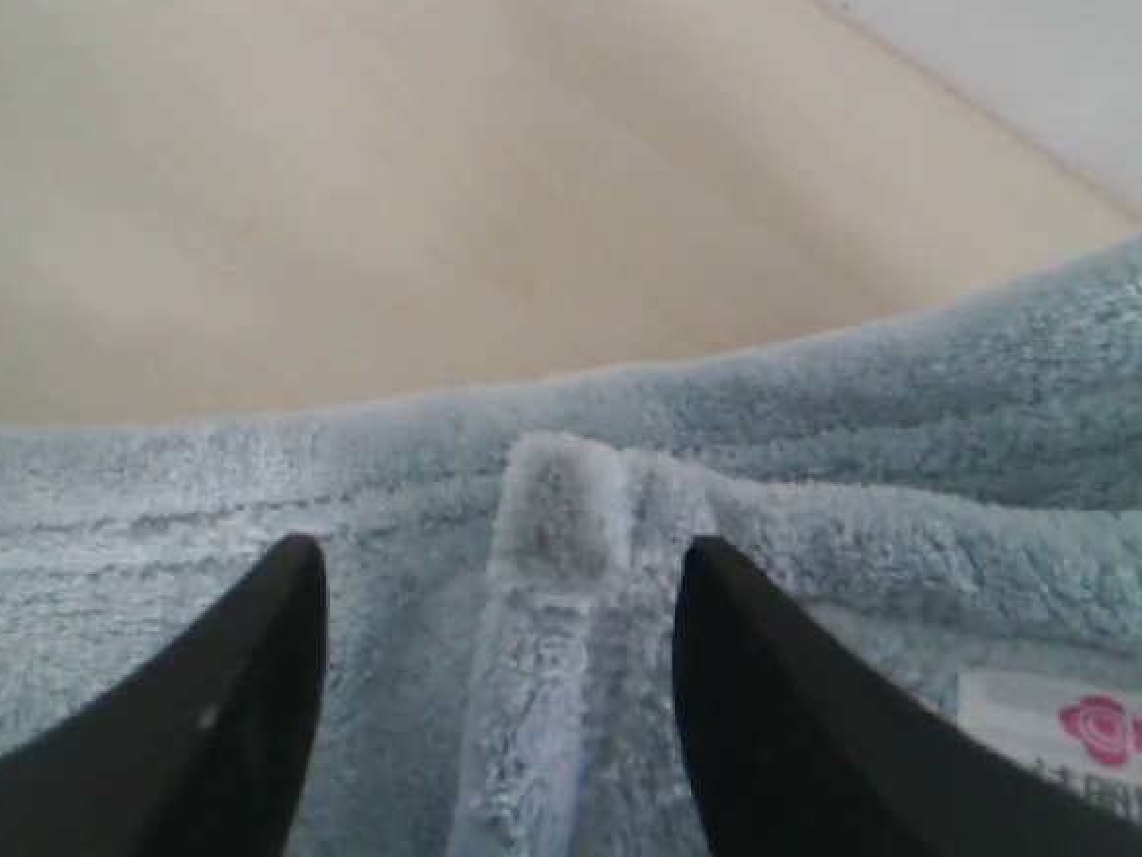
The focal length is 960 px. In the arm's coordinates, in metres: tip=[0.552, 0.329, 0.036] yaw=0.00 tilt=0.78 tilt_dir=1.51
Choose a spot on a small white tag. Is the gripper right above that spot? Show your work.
Small white tag: pixel (1074, 731)
Where the gripper would land: (501, 621)
Offset right in the image ≈ 0.065 m
Offset up in the image ≈ -0.013 m
Image right, in the arm's axes = (cos(yaw), sin(yaw)) = (cos(0.00), sin(0.00)) = (1.000, 0.000)
Image up, in the arm's axes = (-sin(yaw), cos(yaw)) = (0.000, 1.000)
Move = offset right × image right + offset up × image up = 0.065 × (1.000, 0.000) + (-0.013) × (0.000, 1.000) = (0.065, -0.013) m
Target = tip + move = (0.552, 0.329) + (0.065, -0.013) = (0.617, 0.316) m
Distance to move = √(0.065² + (-0.013)²) = 0.066 m
Lined up (within 0.02 m)? 0.066 ≥ 0.02, so no
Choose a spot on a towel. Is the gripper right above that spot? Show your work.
Towel: pixel (928, 471)
Where the gripper would land: (501, 621)
Offset right in the image ≈ 0.061 m
Offset up in the image ≈ 0.022 m
Image right, in the arm's axes = (cos(yaw), sin(yaw)) = (cos(0.00), sin(0.00)) = (1.000, 0.000)
Image up, in the arm's axes = (-sin(yaw), cos(yaw)) = (0.000, 1.000)
Move = offset right × image right + offset up × image up = 0.061 × (1.000, 0.000) + 0.022 × (0.000, 1.000) = (0.061, 0.022) m
Target = tip + move = (0.552, 0.329) + (0.061, 0.022) = (0.613, 0.351) m
Distance to move = √(0.061² + 0.022²) = 0.065 m
Lined up (within 0.02 m)? 0.065 ≥ 0.02, so no
